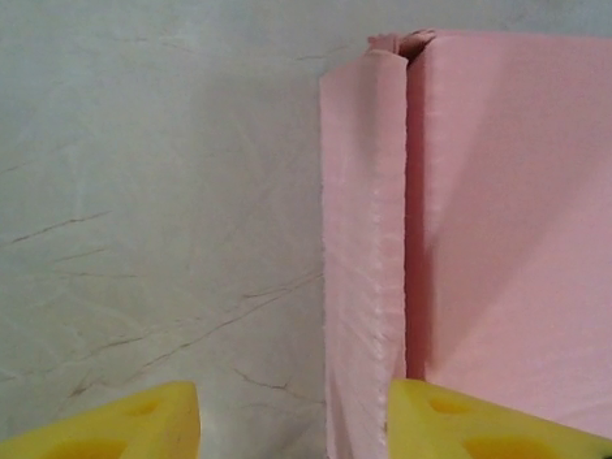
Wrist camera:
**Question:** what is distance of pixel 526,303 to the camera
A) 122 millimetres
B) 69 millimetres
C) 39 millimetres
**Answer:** A)

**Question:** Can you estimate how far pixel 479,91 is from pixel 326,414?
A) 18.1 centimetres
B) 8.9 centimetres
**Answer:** B)

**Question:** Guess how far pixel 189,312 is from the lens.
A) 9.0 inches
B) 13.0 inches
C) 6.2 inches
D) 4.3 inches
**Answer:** D)

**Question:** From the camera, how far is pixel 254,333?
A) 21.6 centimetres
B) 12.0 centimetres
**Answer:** B)

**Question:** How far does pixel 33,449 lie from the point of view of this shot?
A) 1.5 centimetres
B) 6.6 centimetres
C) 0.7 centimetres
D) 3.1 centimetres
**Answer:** B)

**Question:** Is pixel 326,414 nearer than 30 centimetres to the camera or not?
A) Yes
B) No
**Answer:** A)

